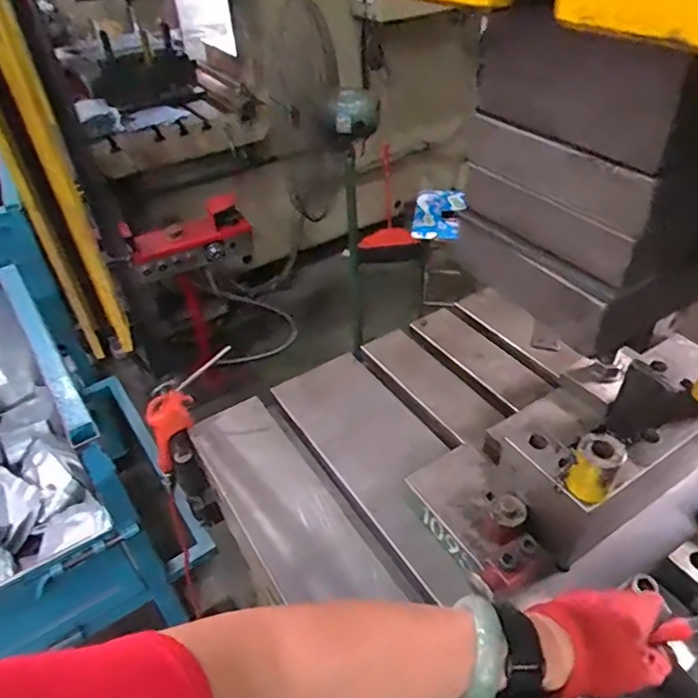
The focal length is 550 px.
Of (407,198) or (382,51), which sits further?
(407,198)

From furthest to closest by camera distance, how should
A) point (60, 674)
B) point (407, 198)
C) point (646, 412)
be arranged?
point (407, 198) → point (646, 412) → point (60, 674)

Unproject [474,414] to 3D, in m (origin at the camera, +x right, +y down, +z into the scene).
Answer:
(0.178, 0.093, 0.783)

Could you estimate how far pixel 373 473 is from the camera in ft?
2.343

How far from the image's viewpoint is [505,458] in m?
0.589

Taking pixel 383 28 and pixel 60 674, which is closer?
pixel 60 674

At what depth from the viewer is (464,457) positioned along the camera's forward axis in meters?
0.674

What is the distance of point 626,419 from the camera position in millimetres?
665

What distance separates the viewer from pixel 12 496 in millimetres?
1004

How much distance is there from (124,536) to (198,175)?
3.722ft

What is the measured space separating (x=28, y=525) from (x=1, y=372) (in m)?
0.326

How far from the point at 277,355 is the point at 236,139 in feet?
2.567

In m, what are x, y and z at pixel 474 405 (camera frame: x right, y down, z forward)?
(0.179, 0.080, 0.788)

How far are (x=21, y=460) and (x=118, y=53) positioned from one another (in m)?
1.024

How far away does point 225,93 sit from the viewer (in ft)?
5.111

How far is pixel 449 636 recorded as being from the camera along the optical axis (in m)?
0.359

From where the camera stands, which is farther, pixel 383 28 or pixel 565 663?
pixel 383 28

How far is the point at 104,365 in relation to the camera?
1.820 metres

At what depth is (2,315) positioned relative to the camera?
3.380 feet

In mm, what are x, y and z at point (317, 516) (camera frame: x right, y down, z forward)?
(-39, 212, 701)

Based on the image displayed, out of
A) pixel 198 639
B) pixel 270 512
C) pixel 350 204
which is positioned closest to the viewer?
pixel 198 639

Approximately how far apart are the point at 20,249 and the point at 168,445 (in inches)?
26.89

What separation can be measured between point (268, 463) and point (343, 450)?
0.104m
